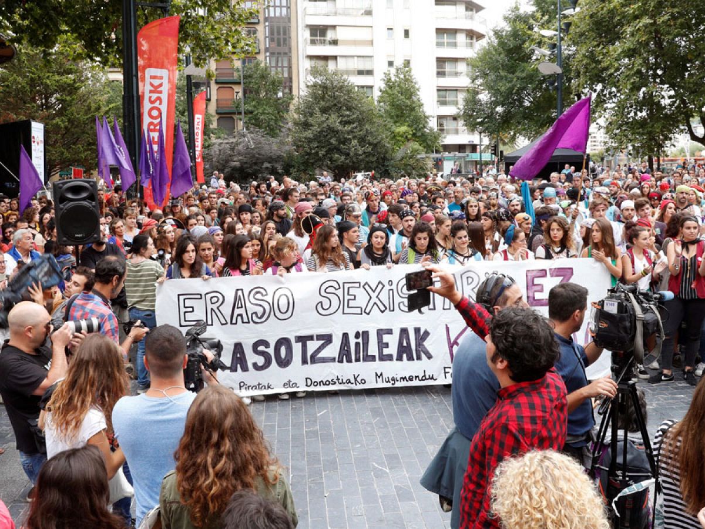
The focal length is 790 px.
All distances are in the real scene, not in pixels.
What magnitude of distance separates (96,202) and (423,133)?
53660 millimetres

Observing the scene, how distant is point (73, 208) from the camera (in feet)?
25.2

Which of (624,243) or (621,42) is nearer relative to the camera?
(624,243)

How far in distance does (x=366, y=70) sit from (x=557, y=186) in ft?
187

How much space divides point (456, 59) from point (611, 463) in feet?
252

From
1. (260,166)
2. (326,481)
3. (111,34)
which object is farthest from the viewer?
(260,166)

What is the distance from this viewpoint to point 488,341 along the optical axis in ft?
11.4

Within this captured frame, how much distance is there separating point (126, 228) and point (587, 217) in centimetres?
750

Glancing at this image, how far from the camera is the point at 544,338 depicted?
128 inches

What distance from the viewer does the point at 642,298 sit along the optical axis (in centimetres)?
468

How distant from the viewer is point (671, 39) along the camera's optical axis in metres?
29.5

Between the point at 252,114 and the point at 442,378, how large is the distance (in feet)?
225

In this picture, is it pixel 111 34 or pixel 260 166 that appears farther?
pixel 260 166

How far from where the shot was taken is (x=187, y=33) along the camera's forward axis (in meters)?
22.0

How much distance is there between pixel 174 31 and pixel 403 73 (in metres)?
48.7

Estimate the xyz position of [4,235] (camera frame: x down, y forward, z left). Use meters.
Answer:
(-0.48, 12.92, 5.69)

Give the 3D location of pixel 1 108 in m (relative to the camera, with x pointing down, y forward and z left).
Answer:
(-8.54, 43.18, 19.22)

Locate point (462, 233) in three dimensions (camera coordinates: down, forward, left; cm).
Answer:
(-33, 848, -118)

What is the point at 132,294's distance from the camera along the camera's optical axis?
8352 millimetres

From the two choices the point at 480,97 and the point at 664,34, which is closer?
the point at 664,34

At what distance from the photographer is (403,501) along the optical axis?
18.5 feet

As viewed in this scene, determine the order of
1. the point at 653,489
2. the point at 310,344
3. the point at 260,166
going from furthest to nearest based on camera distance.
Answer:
the point at 260,166 > the point at 310,344 > the point at 653,489

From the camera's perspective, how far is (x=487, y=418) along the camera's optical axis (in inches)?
130
